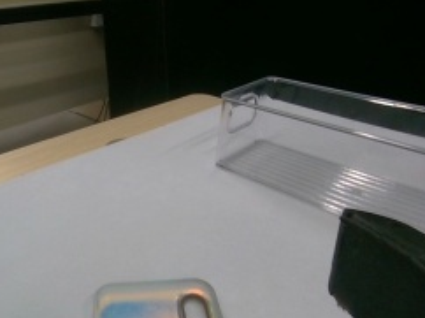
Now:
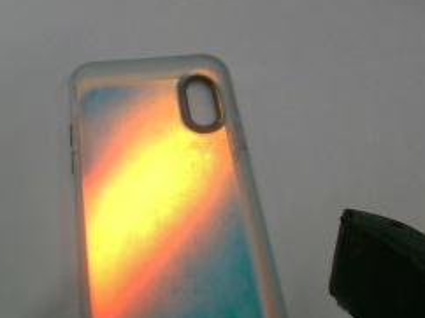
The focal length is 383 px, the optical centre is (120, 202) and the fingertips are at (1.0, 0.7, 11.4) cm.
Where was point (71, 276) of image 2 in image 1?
out of view
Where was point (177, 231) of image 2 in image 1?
out of view
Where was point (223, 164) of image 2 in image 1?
out of view
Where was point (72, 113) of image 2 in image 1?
out of view
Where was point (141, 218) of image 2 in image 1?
out of view
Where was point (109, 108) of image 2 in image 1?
[123, 317]
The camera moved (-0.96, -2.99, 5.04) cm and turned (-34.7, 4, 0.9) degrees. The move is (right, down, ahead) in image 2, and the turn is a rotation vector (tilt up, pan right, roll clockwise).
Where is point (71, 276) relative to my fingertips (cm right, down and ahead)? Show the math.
Match in image 1: out of view, so can't triangulate
Estimated depth ~ 15.0 cm
Right of the camera = (x - centre x) * depth / focal length = (71 - 120) * 15.0 / 383 = -1.9 cm
Down from the camera = (y - centre y) * depth / focal length = (276 - 202) * 15.0 / 383 = 2.9 cm
From the fingertips = (right, down, depth) - fingertips = (-1.9, 2.9, 15.0) - (1.0, 0.7, 11.4) = (-2.9, 2.2, 3.6) cm
Would the fingertips close on that exact spot? no
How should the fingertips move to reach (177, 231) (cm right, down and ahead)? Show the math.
Match in image 1: out of view, so can't triangulate
Estimated depth ~ 15.8 cm
Right of the camera = (x - centre x) * depth / focal length = (177 - 120) * 15.8 / 383 = 2.4 cm
Down from the camera = (y - centre y) * depth / focal length = (231 - 202) * 15.8 / 383 = 1.2 cm
From the fingertips = (right, down, depth) - fingertips = (2.4, 1.2, 15.8) - (1.0, 0.7, 11.4) = (1.4, 0.5, 4.4) cm
Would the fingertips close on that exact spot? no
